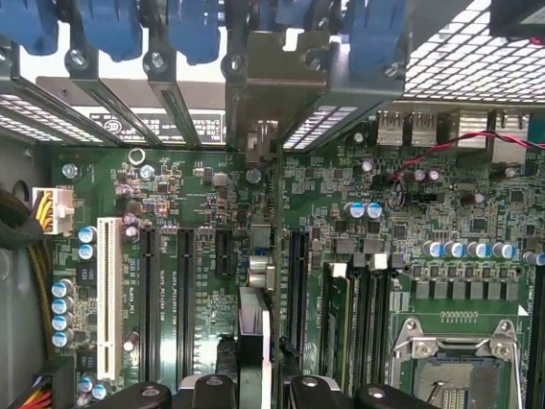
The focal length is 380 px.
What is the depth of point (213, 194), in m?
0.208
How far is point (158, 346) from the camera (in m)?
0.211
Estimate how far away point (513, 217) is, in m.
0.212
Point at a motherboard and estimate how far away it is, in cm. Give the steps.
Position in the image: (394, 271)
Edges: (54, 253), (534, 291)
Apparent size = √((534 - 54)² + (291 - 253)²) = 482 px
Actual size ≈ 27.3 cm
Distance from the camera = focal length · actual size / apparent size = 380 · 27.3 / 482 = 21.5 cm
